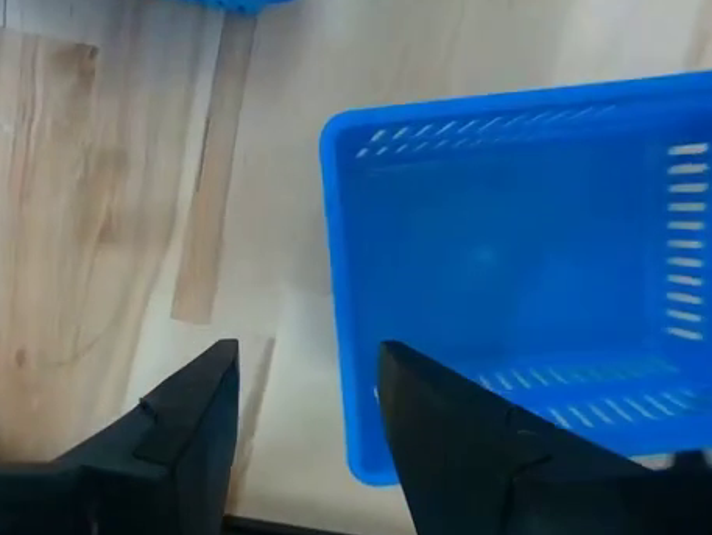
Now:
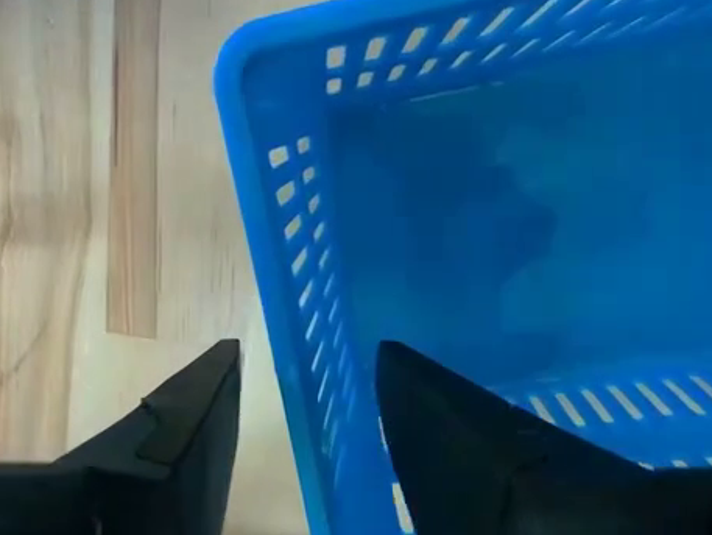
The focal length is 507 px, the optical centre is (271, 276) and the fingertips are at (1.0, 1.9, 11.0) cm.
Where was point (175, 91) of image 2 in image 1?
[246, 144]
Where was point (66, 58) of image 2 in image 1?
[172, 116]
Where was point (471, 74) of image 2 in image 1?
[447, 155]
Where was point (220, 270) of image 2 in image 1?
[264, 274]
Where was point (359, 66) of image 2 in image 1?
[387, 142]
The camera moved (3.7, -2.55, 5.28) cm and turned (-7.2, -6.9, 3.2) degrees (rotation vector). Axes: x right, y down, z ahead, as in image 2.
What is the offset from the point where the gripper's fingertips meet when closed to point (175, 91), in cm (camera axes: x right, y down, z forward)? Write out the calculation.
In image 1: (246, 144)
Lens distortion: small
Corrected for the turn = (246, 144) rotated by (7.2, 6.9, -3.2) degrees = (298, 73)
Disparity in x = 298 − 175 = 123 px
Pixels from centre = 298 − 271 = 27 px
Depth = (focal length × move right − pixels from centre × move ahead) ÷ disparity = (507 × 3.7 − 27 × 5.28) ÷ 123 = (1875.9 − 142.56) ÷ 123 = 1733.34 ÷ 123 = 14.1 cm
Right of the camera = (x − centre x) × depth ÷ focal length = (175 − 271) × 14.1 ÷ 507 = -2.7 cm
Down from the camera = (y − centre y) × depth ÷ focal length = (91 − 276) × 14.1 ÷ 507 = -5.1 cm
Offset = (right, down, depth) − fingertips = (-2.7, -5.1, 14.1) − (1.0, 1.9, 11.0) = (-3.7, -7.0, 3.1) cm
Would closing now pinch that exact spot? no
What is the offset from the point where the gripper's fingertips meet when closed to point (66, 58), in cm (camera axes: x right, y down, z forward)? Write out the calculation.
In image 1: (172, 116)
Lens distortion: small
Corrected for the turn = (172, 116) rotated by (7.2, 6.9, -3.2) degrees = (220, 51)
Disparity in x = 220 − 66 = 154 px
Pixels from centre = 220 − 271 = -51 px
Depth = (focal length × move right − pixels from centre × move ahead) ÷ disparity = (507 × 3.7 − (-51) × 5.28) ÷ 154 = (1875.9 − (-269.28)) ÷ 154 = 2145.18 ÷ 154 = 13.9 cm
Right of the camera = (x − centre x) × depth ÷ focal length = (66 − 271) × 13.9 ÷ 507 = -5.6 cm
Down from the camera = (y − centre y) × depth ÷ focal length = (58 − 276) × 13.9 ÷ 507 = -6.0 cm
Offset = (right, down, depth) − fingertips = (-5.6, -6.0, 13.9) − (1.0, 1.9, 11.0) = (-6.6, -7.9, 2.9) cm
Would closing now pinch that exact spot? no
